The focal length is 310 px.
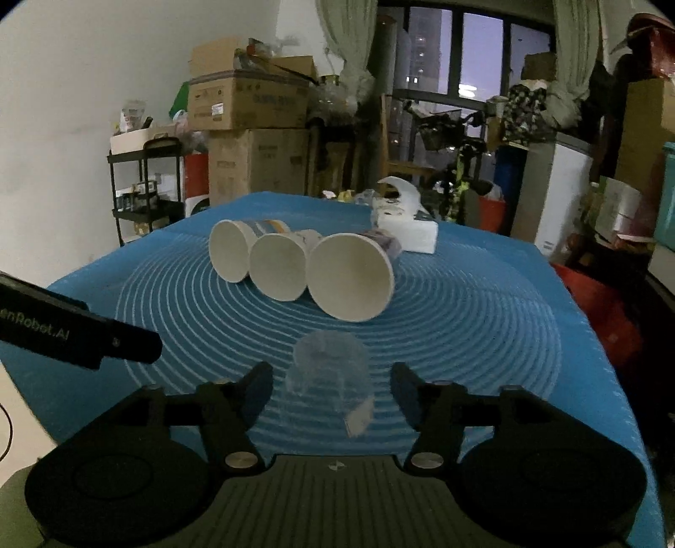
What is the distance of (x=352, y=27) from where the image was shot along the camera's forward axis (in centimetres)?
141.9

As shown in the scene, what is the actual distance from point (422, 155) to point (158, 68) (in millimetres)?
2485

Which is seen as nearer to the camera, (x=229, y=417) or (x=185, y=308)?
(x=229, y=417)

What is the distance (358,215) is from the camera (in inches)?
23.11

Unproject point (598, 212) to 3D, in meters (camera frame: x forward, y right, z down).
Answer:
(0.798, 0.913, -0.297)

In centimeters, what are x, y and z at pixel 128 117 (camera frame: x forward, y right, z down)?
(82.2, -77.4, -65.7)

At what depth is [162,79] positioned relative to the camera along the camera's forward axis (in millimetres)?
1055

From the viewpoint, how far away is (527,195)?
1484 millimetres

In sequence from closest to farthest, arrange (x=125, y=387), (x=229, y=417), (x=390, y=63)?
(x=229, y=417)
(x=125, y=387)
(x=390, y=63)

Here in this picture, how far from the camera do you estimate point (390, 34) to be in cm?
170.1

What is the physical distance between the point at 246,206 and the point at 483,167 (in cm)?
250.8

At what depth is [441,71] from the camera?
7.551 feet

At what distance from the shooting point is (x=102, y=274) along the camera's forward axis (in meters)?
0.31

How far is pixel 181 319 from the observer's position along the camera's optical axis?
0.25 meters

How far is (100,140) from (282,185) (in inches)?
34.85

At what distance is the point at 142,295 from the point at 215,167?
98.3 cm

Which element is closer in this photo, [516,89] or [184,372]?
[184,372]

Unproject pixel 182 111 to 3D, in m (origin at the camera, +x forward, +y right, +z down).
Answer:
(1.088, -0.692, -0.816)

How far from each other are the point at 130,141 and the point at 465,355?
1.22 meters

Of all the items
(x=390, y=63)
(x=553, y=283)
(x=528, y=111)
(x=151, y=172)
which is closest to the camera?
(x=553, y=283)

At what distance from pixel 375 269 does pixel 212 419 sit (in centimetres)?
19.7

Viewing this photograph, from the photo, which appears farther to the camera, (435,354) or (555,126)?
(555,126)

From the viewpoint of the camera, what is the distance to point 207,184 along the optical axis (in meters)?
1.17
